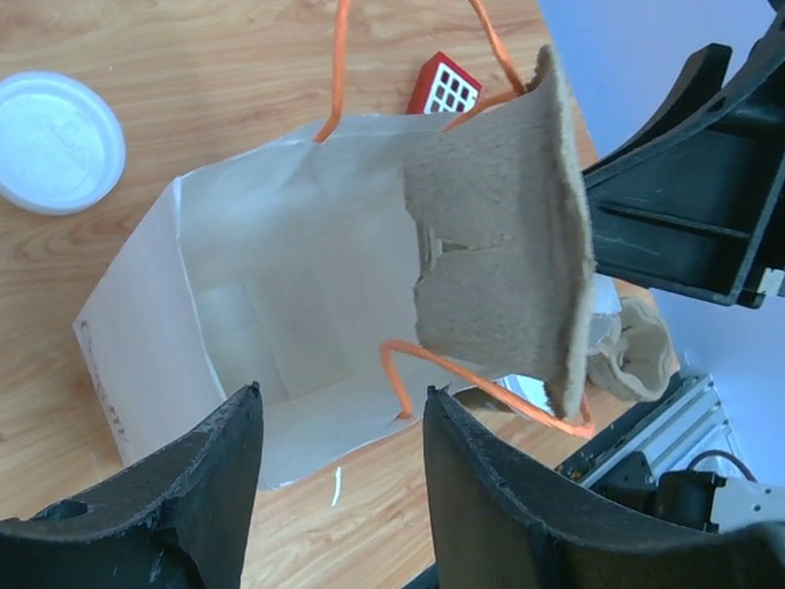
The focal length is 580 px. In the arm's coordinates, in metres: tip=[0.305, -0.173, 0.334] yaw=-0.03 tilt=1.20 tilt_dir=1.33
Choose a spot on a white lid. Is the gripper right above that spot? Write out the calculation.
White lid: pixel (50, 153)
Spot straight below the gripper: (129, 447)
Offset right in the image ≈ -0.079 m
Offset up in the image ≈ 0.195 m
Image right, in the arm's axes = (cos(yaw), sin(yaw)) = (cos(-0.03), sin(-0.03)) = (1.000, -0.030)
Image up, in the arm's axes = (-sin(yaw), cos(yaw)) = (0.030, 1.000)
Move = offset right × image right + offset up × image up = -0.079 × (1.000, -0.030) + 0.195 × (0.030, 1.000) = (-0.073, 0.197) m
Goal = tip + move = (0.305, -0.173) + (-0.073, 0.197) = (0.232, 0.024) m
Length of the move = √((-0.073)² + 0.197²) = 0.210 m
Lined up (within 0.02 m)? 0.210 ≥ 0.02, so no
